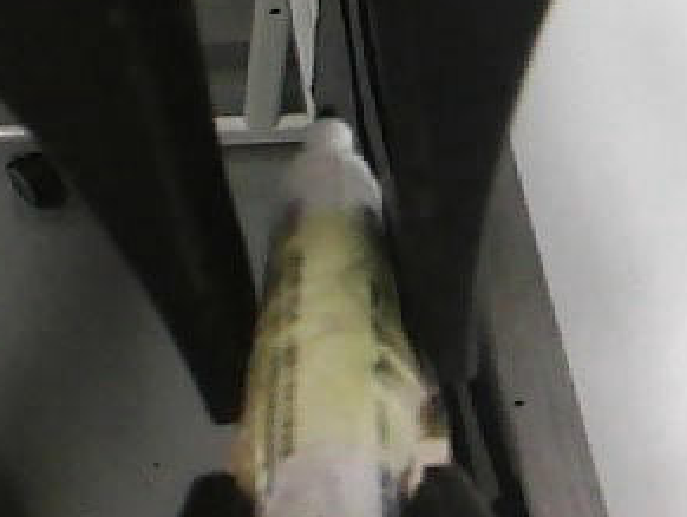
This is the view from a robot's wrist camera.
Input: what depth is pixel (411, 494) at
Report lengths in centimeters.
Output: Maybe 10.9cm.
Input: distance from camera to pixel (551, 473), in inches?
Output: That's 11.6in.
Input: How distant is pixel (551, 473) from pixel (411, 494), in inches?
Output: 7.7in
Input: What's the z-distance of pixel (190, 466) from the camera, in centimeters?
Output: That's 116.1cm.
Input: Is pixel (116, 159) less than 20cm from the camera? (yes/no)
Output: yes
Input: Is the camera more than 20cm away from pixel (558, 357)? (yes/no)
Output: yes
